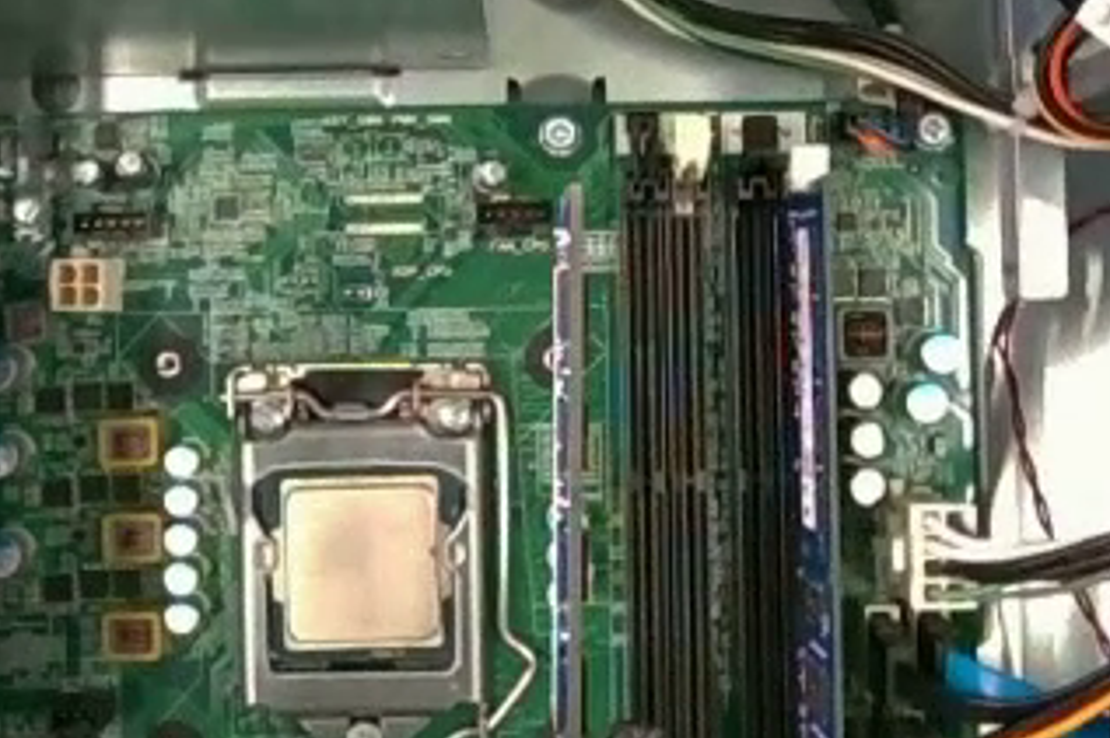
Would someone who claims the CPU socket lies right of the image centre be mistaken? yes
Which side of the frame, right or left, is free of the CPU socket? right
